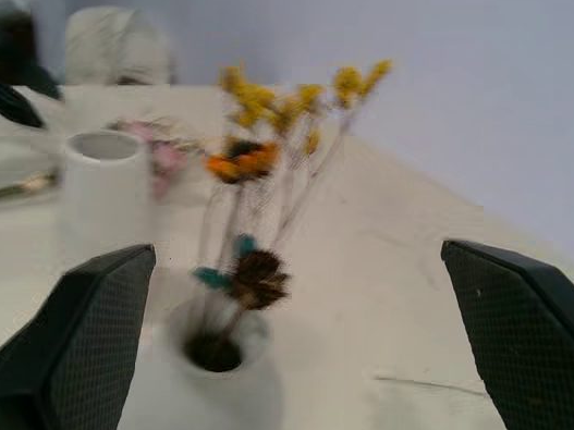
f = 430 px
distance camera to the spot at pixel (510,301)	8 cm.
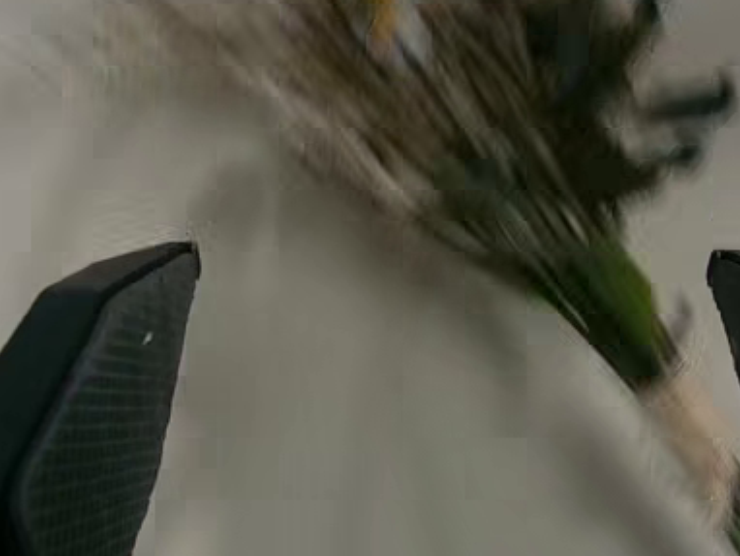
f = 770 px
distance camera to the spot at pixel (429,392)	17 cm.
